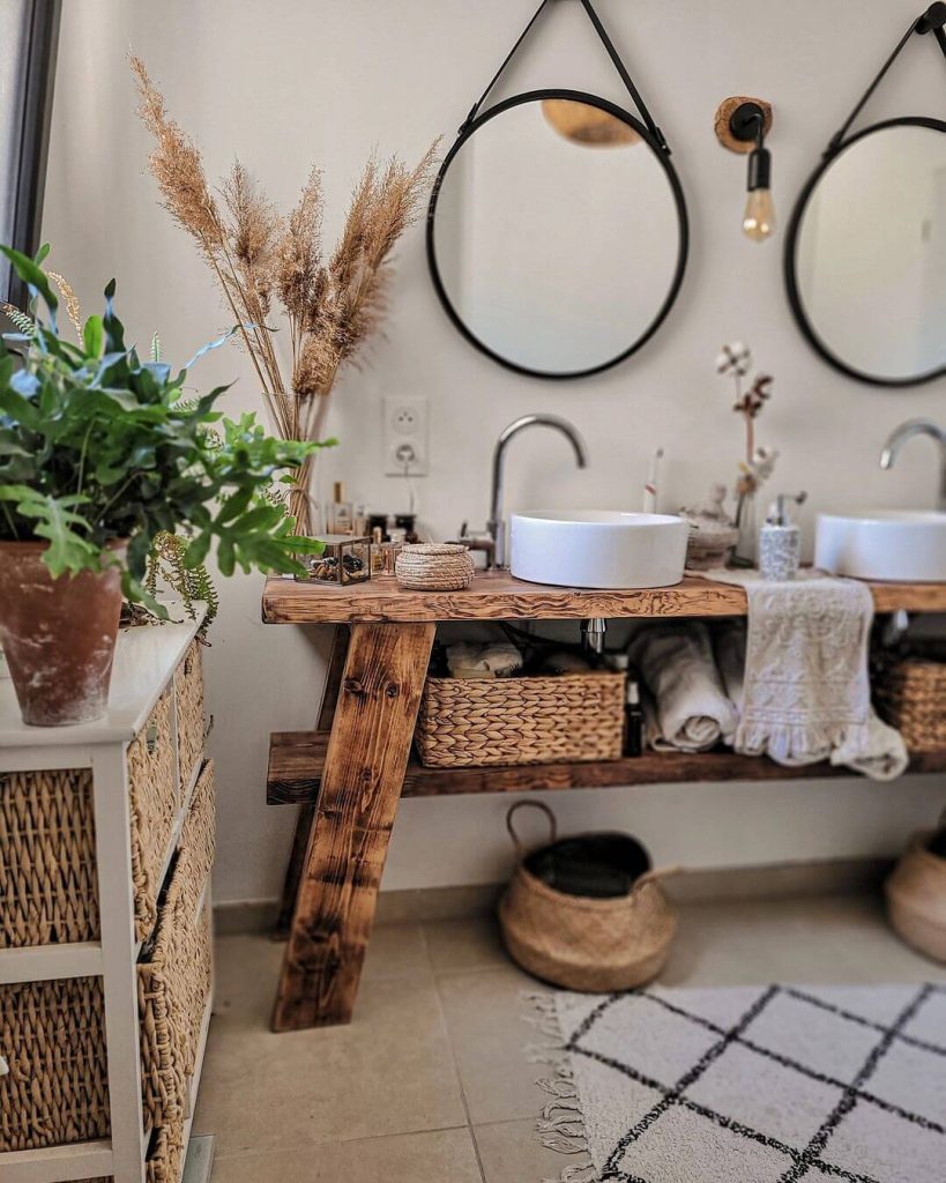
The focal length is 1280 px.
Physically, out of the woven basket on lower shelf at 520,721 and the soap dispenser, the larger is the woven basket on lower shelf.
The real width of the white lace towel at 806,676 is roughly 0.3 m.
